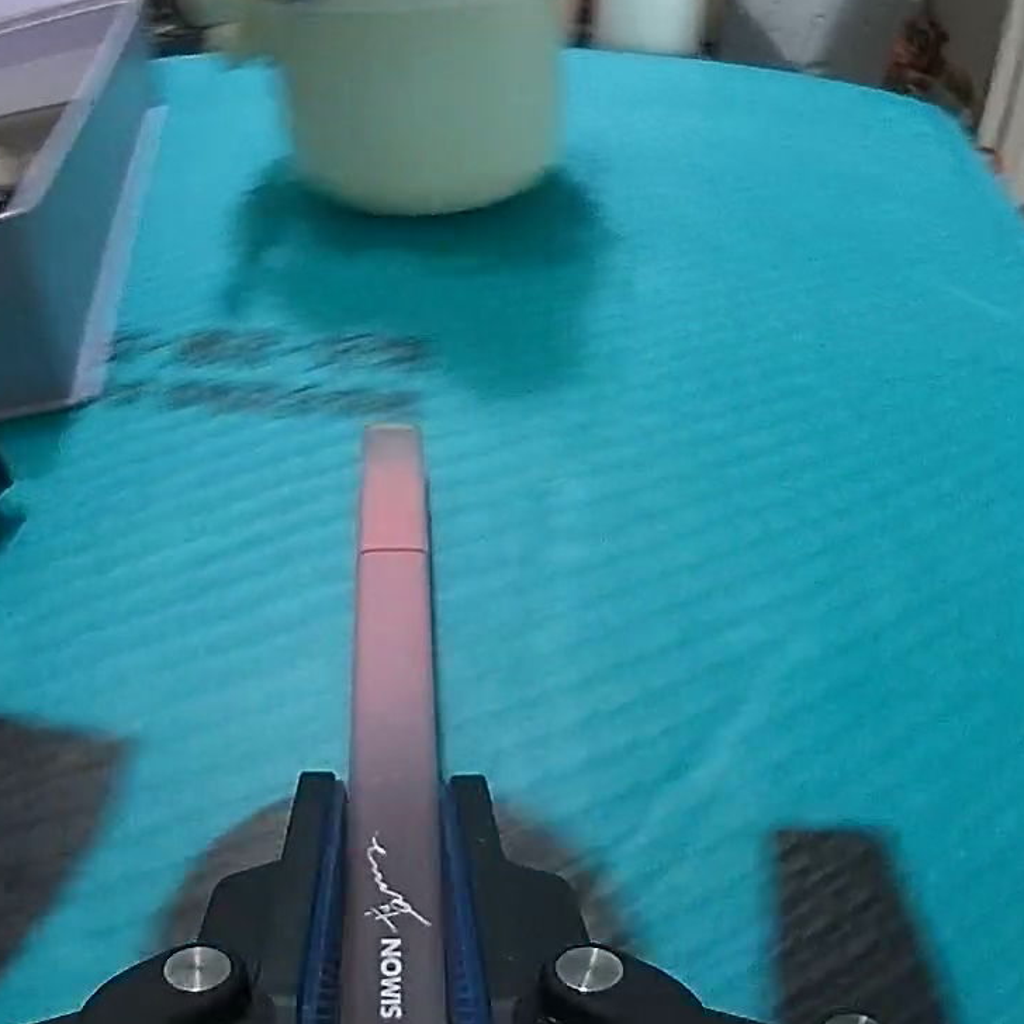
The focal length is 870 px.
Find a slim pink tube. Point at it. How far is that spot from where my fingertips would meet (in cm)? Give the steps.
Where the fingertips would meet: pixel (399, 809), depth ≈ 12.9 cm
Slim pink tube: pixel (397, 623), depth ≈ 14.8 cm
Forward = object depth - fingertip depth = 14.8 - 12.9 = 1.9 cm
Right of the fingertips ≈ 0.0 cm
Down from the fingertips ≈ -2.7 cm
Straight-line distance = √(forward² + right² + down²) = √(1.9² + 0.0² + (-2.7)²) = 3.3 cm
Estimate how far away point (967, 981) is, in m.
0.112
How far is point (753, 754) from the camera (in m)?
0.144
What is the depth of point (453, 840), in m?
0.104
